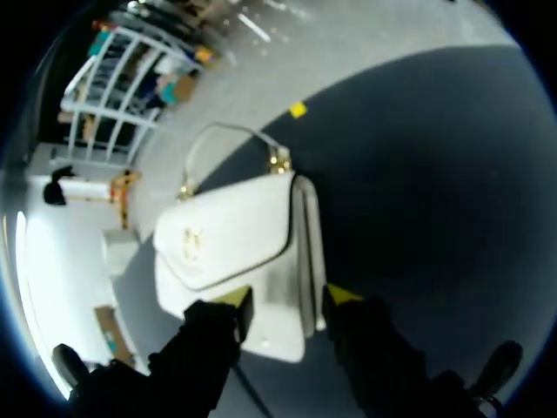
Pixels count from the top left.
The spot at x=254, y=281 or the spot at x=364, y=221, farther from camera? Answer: spot at x=364, y=221
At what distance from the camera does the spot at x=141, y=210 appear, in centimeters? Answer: 207.6
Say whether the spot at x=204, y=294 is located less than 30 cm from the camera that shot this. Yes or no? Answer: yes
